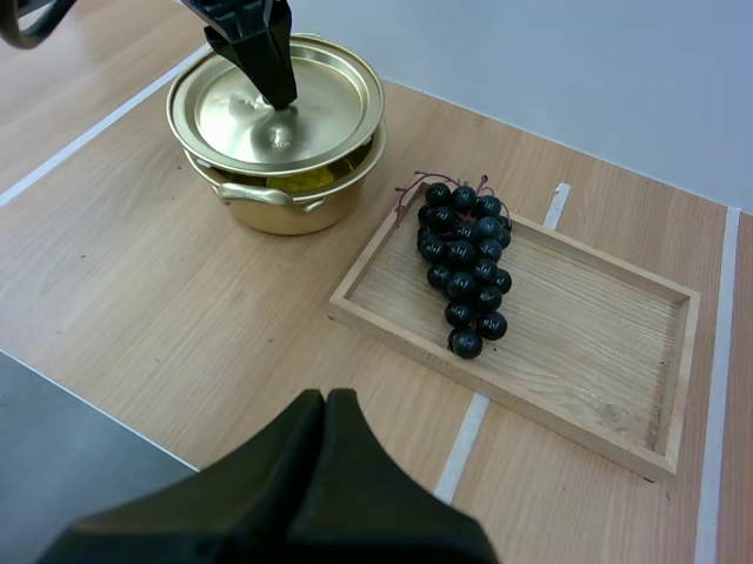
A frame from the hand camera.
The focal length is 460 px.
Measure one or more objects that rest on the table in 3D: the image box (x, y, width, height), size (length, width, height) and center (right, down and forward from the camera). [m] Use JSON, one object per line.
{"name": "gold metal pot", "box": [186, 121, 201, 114], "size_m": [0.150, 0.065, 0.092], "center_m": [-0.060, -0.065, 0.365]}

